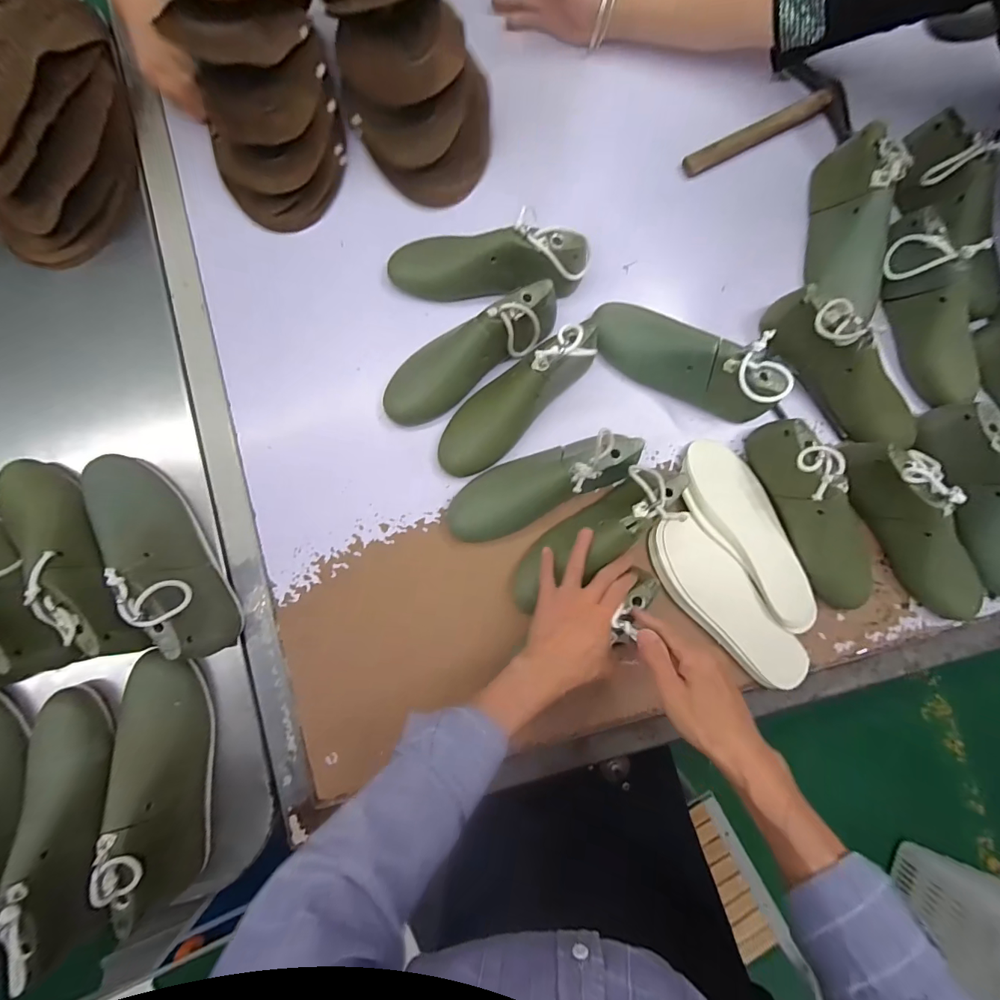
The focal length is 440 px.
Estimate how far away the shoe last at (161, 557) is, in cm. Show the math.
Edges: (104, 454), (202, 658)
Actual size ≈ 25.4 cm
Apparent size = √((202 − 104)² + (658 − 454)²) = 226 px
Depth = focal length × actual size / apparent size = 440 × 25.4 / 226 = 49.5 cm
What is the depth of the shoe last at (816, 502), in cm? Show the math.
Edges: (773, 421), (867, 602)
Actual size ≈ 24.1 cm
Apparent size = √((867 − 773)² + (602 − 421)²) = 204 px
Depth = focal length × actual size / apparent size = 440 × 24.1 / 204 = 52.0 cm
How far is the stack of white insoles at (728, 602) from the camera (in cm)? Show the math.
Edges: (652, 528), (804, 680)
Actual size ≈ 26.0 cm
Apparent size = √((804 − 652)² + (680 − 528)²) = 215 px
Depth = focal length × actual size / apparent size = 440 × 26.0 / 215 = 53.2 cm
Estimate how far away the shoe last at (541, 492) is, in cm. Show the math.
Edges: (449, 533), (641, 439)
Actual size ≈ 24.8 cm
Apparent size = √((641 − 449)² + (533 − 439)²) = 214 px
Depth = focal length × actual size / apparent size = 440 × 24.8 / 214 = 51.0 cm
